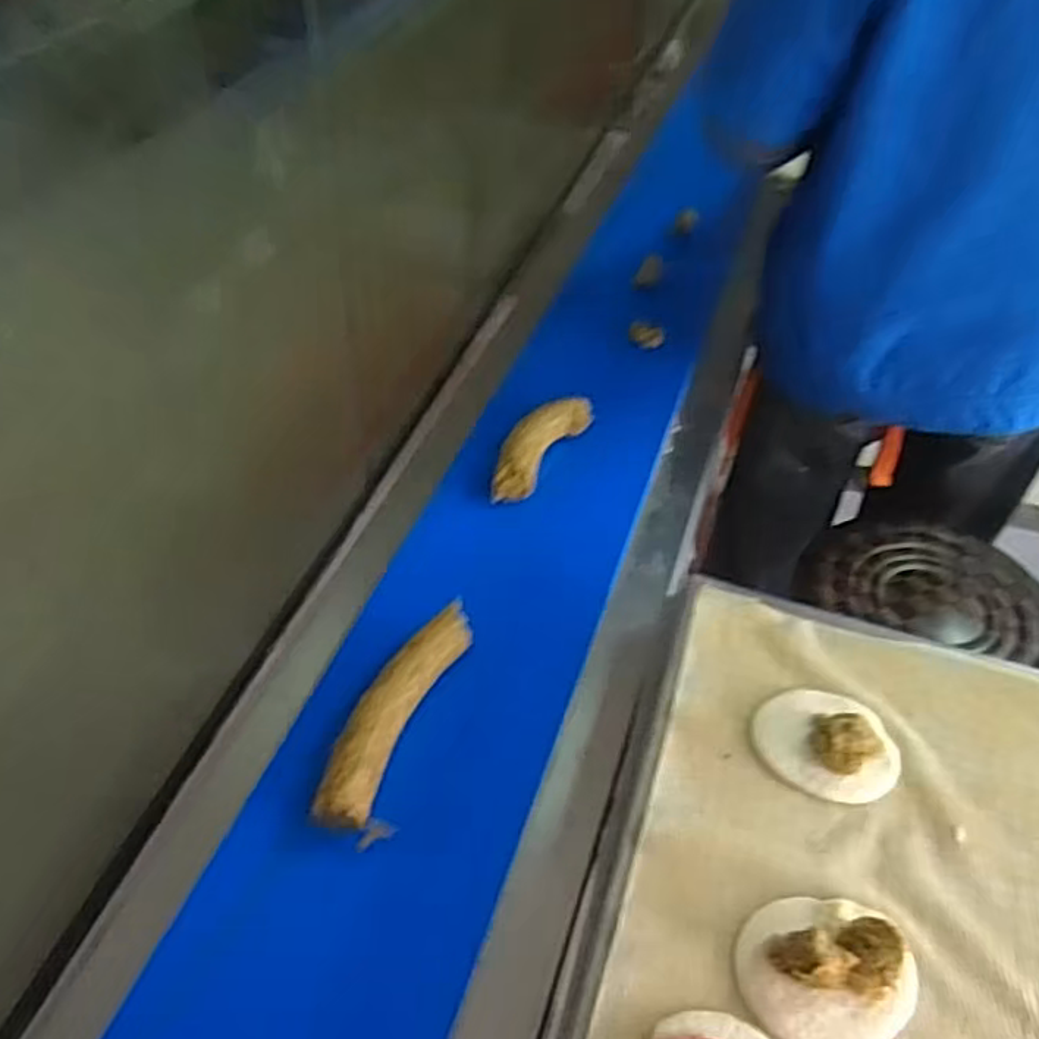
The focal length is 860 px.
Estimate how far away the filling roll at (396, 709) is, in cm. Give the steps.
Opposite edges: (462, 604), (361, 846)
Real size ~ 20.3 cm
Apparent size = sqrt((462 - 361)**2 + (846 - 604)**2) = 262 px
Depth = focal length * real size / apparent size = 860 * 20.3 / 262 = 66.6 cm
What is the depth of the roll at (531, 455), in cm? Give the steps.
Opposite edges: (582, 397), (492, 502)
Real size ~ 14.1 cm
Apparent size = sqrt((582 - 492)**2 + (502 - 397)**2) = 138 px
Depth = focal length * real size / apparent size = 860 * 14.1 / 138 = 87.9 cm
